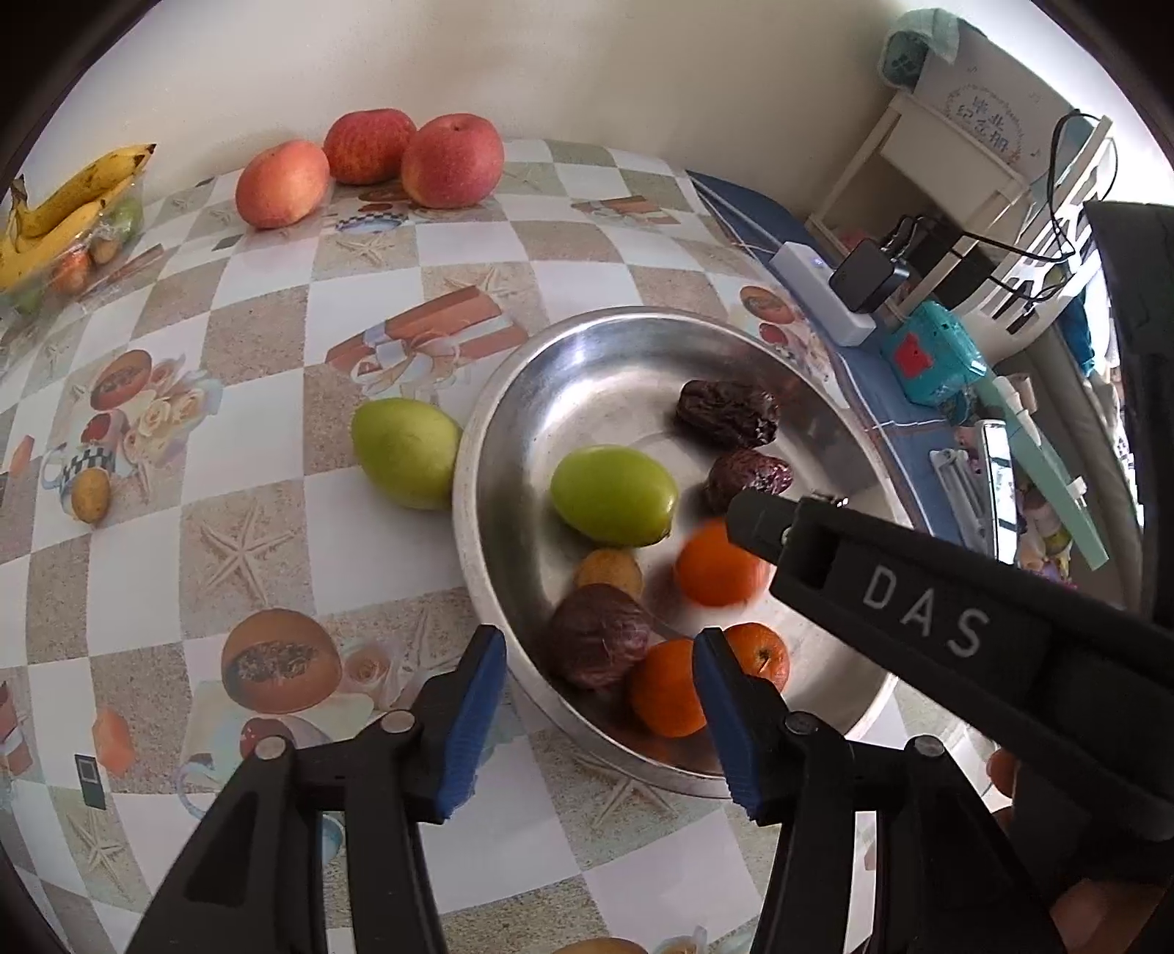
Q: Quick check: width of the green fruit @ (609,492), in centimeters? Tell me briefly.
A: The green fruit @ (609,492) is roughly 4.8 centimeters across.
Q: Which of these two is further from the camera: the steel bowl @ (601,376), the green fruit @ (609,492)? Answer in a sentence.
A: Between the steel bowl @ (601,376) and the green fruit @ (609,492), the object deeper in the scene is the steel bowl.
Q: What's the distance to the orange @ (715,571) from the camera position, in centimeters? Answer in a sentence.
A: The range from the camera to the orange @ (715,571) is 16.9 centimeters.
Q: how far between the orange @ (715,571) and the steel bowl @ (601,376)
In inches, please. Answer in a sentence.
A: The straight-line distance between the orange @ (715,571) and the steel bowl @ (601,376) is 4.4 inches.
